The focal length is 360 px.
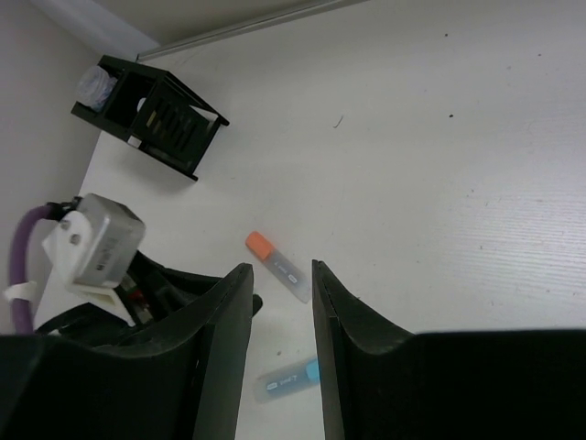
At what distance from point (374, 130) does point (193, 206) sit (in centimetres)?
28.7

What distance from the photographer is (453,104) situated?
0.40 meters

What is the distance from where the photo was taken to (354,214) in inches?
16.34

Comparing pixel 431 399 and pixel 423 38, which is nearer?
pixel 431 399

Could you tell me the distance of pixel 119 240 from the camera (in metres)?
0.20

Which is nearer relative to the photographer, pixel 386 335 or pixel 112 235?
pixel 386 335

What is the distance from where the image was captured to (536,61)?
370 millimetres

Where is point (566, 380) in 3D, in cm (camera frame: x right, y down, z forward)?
(2.3, 1.3, 3.1)

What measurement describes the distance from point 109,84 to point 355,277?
1.439 feet

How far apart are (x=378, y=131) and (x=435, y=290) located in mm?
197

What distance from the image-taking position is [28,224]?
197 millimetres

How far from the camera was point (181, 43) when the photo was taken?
72.3 centimetres

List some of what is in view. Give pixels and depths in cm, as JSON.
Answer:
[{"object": "blue highlighter", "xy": [290, 378], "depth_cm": 38.5}]

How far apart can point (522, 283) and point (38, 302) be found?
2.597ft

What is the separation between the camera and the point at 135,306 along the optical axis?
232mm

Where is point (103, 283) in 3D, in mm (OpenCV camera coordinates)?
(-108, 34, 203)

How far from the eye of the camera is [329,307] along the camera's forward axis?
0.308ft

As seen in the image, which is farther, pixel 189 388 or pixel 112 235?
pixel 112 235
